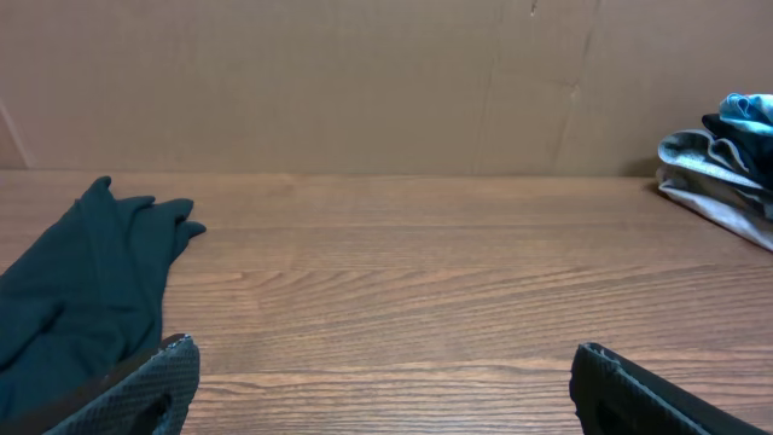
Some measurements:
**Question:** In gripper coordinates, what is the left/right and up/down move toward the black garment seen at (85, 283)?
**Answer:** left: 0.269 meters, down: 0.131 meters

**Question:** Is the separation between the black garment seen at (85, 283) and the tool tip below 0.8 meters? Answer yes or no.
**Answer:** yes

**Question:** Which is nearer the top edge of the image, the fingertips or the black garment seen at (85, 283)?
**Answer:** the black garment seen at (85, 283)

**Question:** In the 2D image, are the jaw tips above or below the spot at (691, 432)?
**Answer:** above

